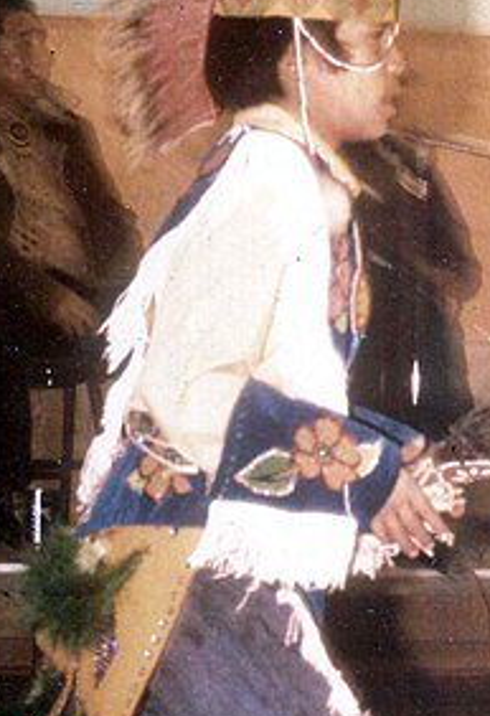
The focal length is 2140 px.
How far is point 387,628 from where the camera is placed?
602cm

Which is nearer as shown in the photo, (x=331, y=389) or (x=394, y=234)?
(x=331, y=389)

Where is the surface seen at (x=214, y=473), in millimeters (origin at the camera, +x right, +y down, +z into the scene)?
(-33, 125, 2316)

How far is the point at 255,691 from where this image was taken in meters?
2.33

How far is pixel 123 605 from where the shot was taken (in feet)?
7.77

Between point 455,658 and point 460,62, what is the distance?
1693mm

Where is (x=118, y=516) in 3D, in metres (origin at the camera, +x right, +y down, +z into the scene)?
(-0.14, 0.18, 2.42)

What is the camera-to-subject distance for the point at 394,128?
5808 millimetres

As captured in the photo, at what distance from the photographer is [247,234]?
2330 millimetres

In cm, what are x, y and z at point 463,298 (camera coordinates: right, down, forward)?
(62, -17, 608)

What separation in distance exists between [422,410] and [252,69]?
317 cm

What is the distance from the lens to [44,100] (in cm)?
592

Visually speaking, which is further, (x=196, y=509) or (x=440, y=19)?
(x=440, y=19)

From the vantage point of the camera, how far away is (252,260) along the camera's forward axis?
2.32 metres

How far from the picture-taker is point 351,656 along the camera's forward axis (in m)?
5.94

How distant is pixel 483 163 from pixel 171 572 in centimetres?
398

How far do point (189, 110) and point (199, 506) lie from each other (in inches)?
20.7

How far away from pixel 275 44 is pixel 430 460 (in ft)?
1.71

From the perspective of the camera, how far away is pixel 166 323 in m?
2.36

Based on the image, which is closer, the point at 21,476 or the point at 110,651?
the point at 110,651

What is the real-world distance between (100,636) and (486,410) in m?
0.51
